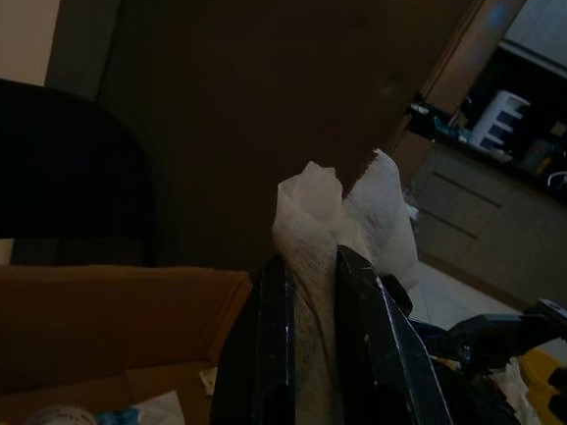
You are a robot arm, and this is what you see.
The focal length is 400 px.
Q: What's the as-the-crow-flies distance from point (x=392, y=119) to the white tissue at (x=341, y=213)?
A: Looks like 56.7 cm.
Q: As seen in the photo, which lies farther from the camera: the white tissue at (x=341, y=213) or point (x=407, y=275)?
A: Point (x=407, y=275), I'd say.
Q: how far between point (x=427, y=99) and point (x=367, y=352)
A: Roughly 62.0 cm in a straight line.
